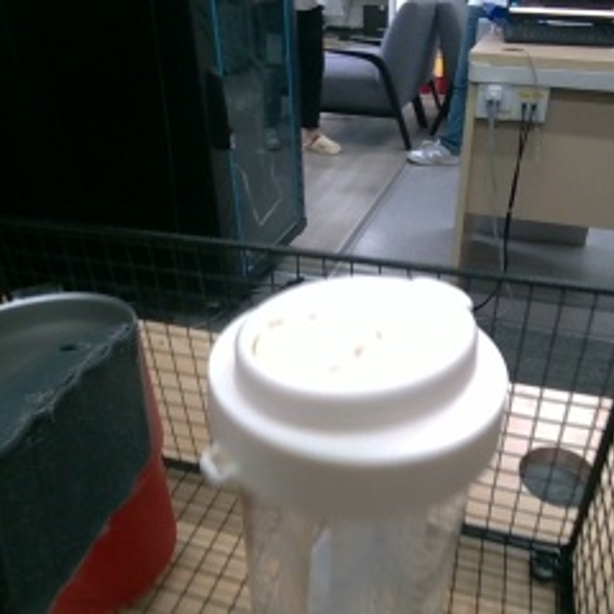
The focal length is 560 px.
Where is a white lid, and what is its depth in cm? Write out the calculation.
Pixel: (359, 377)
Edges: (211, 396), (505, 396)
Size in the image = 505 - 211 = 294 px
Actual size ≈ 7.7 cm
Distance from the camera = focal length · actual size / size in the image = 560 · 7.7 / 294 = 14.7 cm
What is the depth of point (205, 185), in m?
1.40
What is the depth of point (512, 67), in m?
1.34
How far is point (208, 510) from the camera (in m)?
0.32
